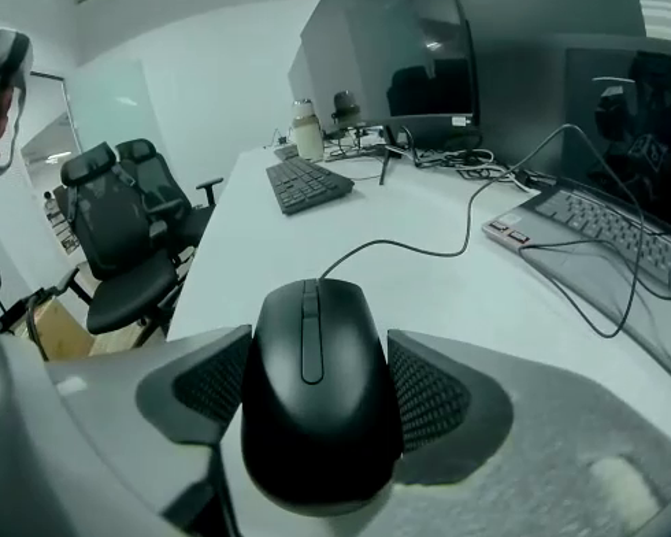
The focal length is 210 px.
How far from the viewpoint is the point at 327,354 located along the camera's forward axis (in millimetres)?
80

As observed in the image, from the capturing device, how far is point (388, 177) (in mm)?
380

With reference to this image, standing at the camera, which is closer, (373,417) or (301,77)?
(373,417)

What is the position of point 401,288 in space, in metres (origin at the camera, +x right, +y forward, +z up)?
(0.052, 0.163, -0.016)

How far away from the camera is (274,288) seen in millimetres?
186

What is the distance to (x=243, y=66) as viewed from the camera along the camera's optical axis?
1462mm

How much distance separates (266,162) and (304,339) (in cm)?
93.0

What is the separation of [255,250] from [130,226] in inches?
45.54

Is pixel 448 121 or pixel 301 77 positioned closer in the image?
pixel 448 121

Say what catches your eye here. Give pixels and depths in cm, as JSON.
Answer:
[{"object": "black computer mouse", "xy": [318, 408], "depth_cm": 6.7}]

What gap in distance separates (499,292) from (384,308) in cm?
8.9

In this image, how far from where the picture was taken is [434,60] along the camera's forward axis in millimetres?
175

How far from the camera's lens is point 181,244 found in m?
1.112

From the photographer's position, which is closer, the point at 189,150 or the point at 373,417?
the point at 373,417

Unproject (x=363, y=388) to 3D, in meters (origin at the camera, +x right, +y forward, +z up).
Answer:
(0.011, 0.075, -0.045)

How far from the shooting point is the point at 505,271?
0.493 ft

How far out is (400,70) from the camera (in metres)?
0.231

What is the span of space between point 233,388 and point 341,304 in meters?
0.059
